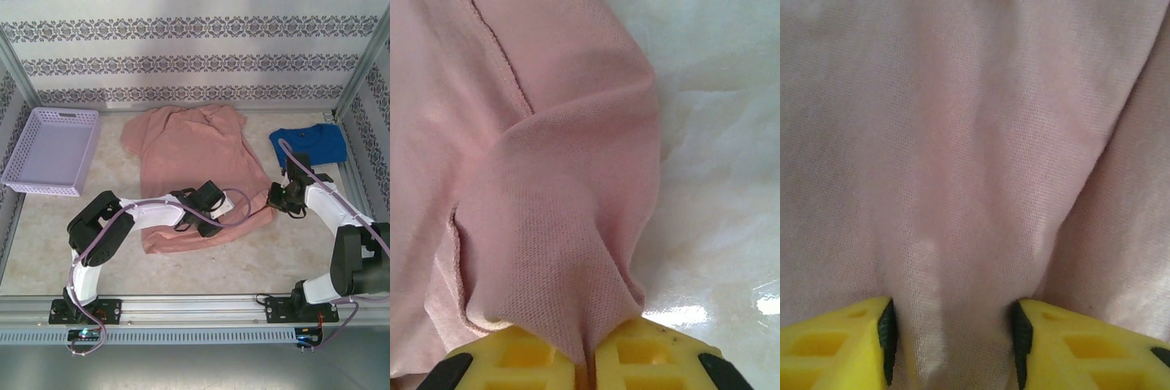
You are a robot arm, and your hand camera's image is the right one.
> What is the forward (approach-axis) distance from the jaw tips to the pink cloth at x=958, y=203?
Approximately 1.0 cm
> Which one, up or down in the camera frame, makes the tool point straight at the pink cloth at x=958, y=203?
Up
